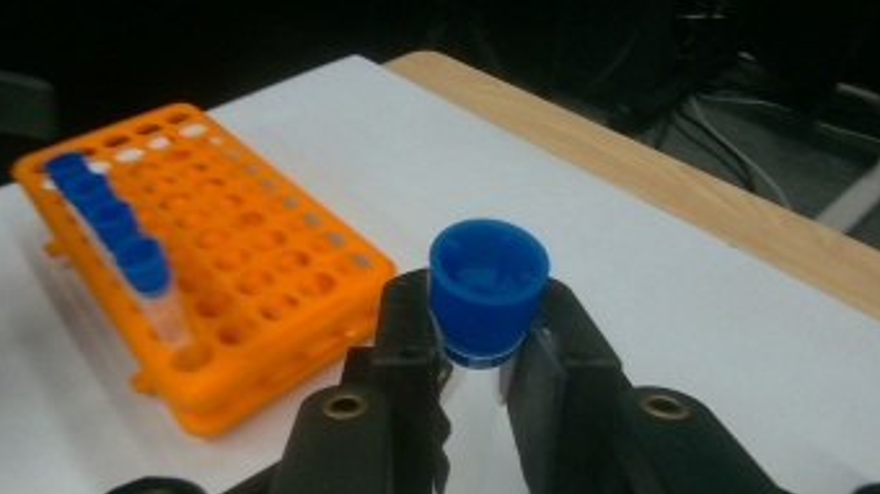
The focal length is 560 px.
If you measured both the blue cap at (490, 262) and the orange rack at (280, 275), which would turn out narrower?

The blue cap.

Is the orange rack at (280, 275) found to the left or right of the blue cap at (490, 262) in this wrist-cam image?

Left.

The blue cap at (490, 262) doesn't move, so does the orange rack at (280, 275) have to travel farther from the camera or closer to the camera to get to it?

Closer.

